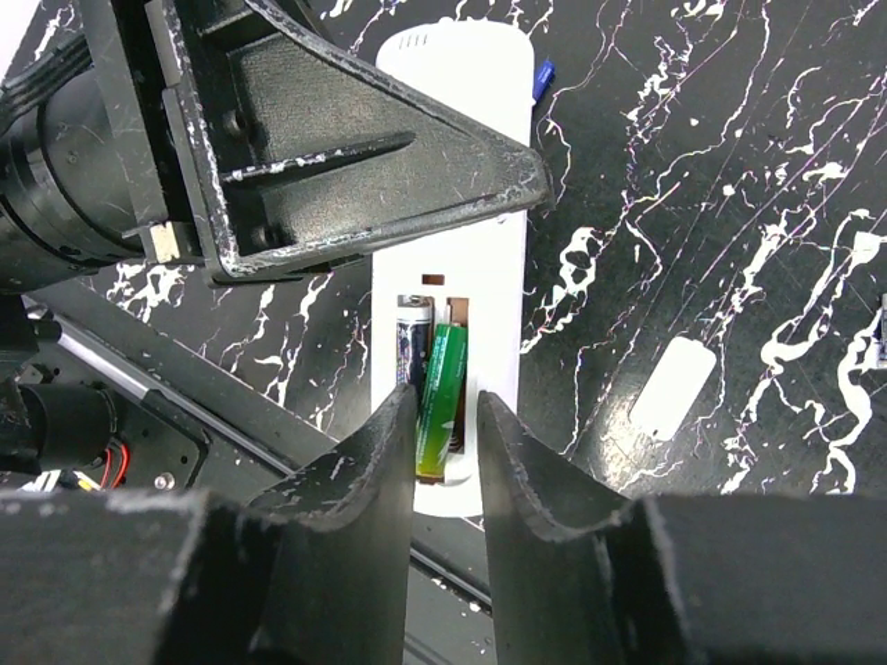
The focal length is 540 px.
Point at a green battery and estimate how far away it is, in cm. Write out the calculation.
Location: (445, 377)
Opposite edges: (425, 480), (455, 325)
Size in the image = √((455 - 425)² + (480 - 325)²) = 158 px
True size ≈ 4.7 cm
Distance = focal length · true size / size in the image = 540 · 4.7 / 158 = 16.1 cm
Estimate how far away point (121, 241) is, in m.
0.172
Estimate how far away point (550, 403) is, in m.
0.341
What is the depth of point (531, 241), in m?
0.354
